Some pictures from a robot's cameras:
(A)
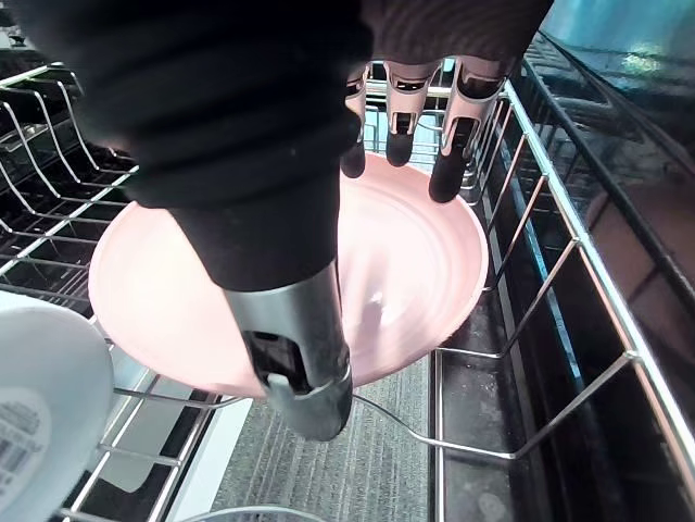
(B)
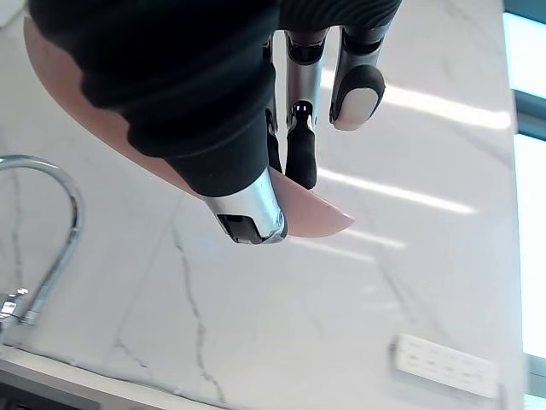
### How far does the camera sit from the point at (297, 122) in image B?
about 6.2 inches

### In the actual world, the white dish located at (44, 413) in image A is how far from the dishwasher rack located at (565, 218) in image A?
about 9.7 inches

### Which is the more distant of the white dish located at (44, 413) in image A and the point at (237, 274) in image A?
the white dish located at (44, 413) in image A

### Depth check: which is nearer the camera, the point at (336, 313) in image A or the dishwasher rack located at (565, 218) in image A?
the point at (336, 313) in image A

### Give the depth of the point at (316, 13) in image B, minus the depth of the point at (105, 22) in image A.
1.3 inches

